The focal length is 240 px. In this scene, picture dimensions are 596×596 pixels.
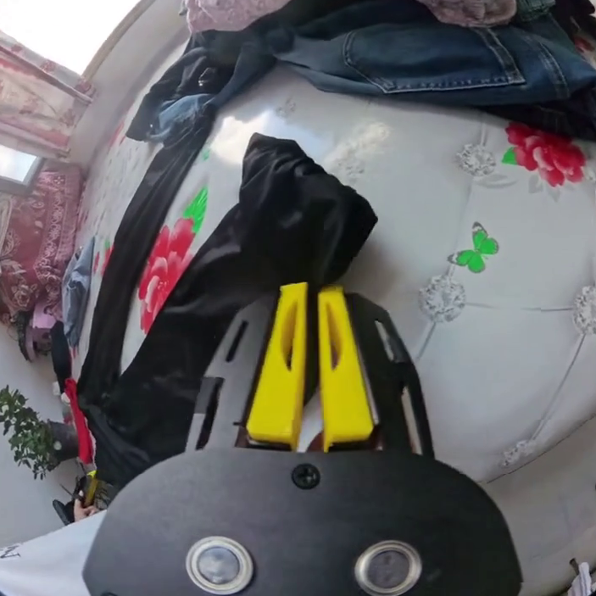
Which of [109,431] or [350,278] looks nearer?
[350,278]

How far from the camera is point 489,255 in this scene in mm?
142

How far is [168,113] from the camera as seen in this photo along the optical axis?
1.270 feet

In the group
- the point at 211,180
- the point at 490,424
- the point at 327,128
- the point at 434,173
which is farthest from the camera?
the point at 211,180

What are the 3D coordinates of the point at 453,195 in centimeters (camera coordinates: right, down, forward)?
(12.6, -8.2, 15.8)

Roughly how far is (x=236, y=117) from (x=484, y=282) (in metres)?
0.397

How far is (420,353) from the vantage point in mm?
161

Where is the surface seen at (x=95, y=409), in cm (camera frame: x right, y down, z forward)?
(-54.8, 30.6, 46.5)

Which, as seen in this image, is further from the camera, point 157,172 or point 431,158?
point 157,172

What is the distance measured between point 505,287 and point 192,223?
366 mm

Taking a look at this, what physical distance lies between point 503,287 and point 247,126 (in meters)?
0.359

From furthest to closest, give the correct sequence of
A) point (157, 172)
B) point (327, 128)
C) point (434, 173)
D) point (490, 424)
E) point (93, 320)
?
point (93, 320) → point (157, 172) → point (327, 128) → point (434, 173) → point (490, 424)

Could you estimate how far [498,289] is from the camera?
13.7 centimetres

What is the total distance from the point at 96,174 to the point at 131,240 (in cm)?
121.9

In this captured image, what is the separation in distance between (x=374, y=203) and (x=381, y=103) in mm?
125

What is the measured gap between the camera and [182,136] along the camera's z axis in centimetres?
35.6

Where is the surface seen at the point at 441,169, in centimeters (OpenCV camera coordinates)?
(12.2, -10.8, 16.4)

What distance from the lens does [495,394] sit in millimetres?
128

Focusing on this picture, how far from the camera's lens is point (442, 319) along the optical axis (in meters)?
0.156

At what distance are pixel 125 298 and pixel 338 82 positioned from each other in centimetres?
51.1

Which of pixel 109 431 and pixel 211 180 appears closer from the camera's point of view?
pixel 211 180

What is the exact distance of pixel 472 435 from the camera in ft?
0.431

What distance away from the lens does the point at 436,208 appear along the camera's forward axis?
0.165 meters
